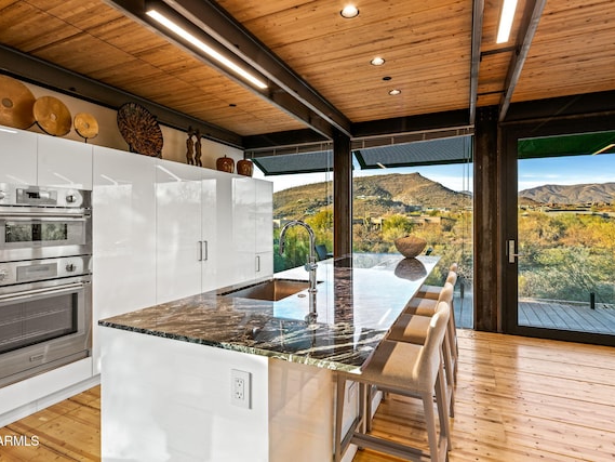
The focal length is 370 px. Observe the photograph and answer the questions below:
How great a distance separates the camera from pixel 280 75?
3.05m

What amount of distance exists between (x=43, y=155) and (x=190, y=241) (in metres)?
1.60

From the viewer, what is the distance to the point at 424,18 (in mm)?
2443

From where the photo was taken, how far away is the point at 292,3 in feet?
7.40

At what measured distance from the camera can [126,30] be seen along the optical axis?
8.44ft

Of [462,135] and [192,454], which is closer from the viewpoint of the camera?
[192,454]

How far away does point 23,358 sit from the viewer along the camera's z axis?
2525 millimetres

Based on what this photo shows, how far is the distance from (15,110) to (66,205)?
78 cm

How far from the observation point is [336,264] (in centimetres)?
348

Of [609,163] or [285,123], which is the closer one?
[609,163]

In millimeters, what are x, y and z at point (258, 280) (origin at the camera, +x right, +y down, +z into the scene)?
(-337, 346, 2554)

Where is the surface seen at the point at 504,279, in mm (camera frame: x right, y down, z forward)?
(2394, 593, 4475)

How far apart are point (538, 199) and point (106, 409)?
4.70 meters

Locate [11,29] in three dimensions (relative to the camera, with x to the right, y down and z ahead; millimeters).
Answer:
(-2082, -1413, 2584)

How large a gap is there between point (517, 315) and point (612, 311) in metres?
0.93

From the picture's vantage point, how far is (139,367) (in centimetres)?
147

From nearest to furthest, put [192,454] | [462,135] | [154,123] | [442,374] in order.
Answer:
[192,454]
[442,374]
[154,123]
[462,135]

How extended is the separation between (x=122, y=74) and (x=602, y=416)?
4.66 meters

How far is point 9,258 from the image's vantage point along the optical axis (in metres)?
2.45

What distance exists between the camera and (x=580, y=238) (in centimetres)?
420

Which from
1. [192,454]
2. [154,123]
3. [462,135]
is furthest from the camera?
[462,135]

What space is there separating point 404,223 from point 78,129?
3.92 meters

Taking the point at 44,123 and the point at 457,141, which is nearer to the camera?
the point at 44,123
